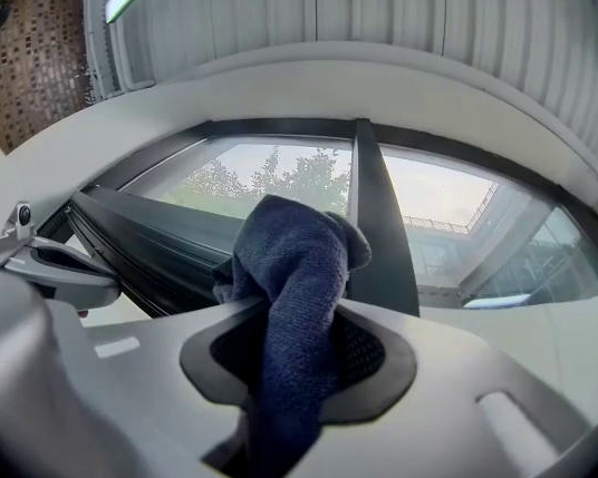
z offset the point at 285,80 from the point at 391,304 - 479 mm
the point at 280,106 depth estimate - 706 mm
the point at 383,215 depth - 188 mm
est. distance the point at 177,101 to the point at 280,106 - 584 mm
the point at 417,87 distance from viewpoint - 472 mm
